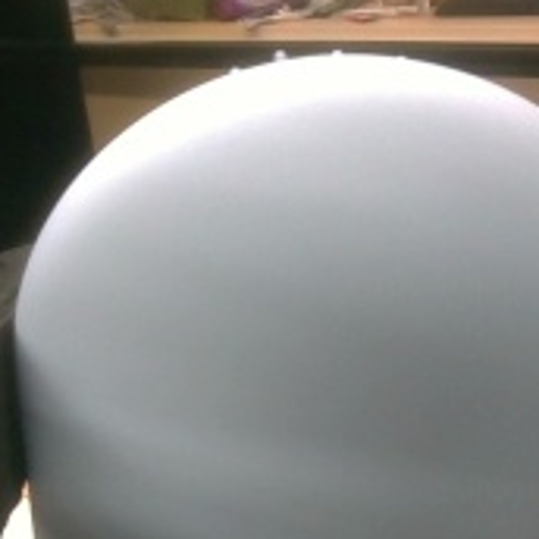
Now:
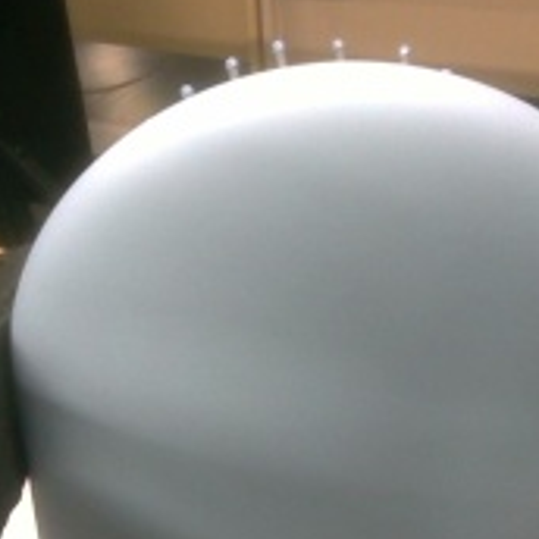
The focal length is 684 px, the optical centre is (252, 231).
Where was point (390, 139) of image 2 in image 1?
moved
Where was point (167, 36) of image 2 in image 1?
hidden
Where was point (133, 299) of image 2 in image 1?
moved
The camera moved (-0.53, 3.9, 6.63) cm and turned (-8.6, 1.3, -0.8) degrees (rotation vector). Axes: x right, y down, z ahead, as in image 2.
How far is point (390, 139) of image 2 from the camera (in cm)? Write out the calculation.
Match in image 1: it moved, so can't triangulate
Estimated depth ≈ 6.9 cm
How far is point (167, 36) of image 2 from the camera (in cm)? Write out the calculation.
Match in image 1: hidden, so can't triangulate
Estimated depth ≈ 176.9 cm
